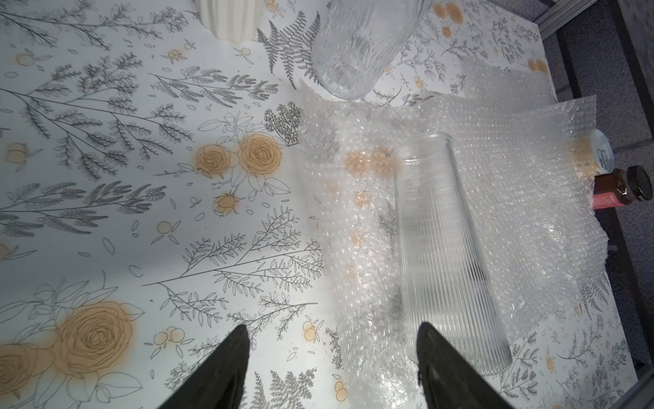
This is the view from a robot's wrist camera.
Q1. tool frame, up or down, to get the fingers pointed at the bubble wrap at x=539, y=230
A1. down

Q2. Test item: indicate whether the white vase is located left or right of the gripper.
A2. left

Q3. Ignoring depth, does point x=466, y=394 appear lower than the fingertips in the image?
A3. yes

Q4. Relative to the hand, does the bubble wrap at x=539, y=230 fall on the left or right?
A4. right

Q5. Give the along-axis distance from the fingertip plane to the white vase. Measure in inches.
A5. 7.6

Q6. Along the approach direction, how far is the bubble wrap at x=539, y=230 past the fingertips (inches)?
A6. 9.0

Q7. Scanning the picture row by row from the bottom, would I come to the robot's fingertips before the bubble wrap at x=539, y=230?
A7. yes

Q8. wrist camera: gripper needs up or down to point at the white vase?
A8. up

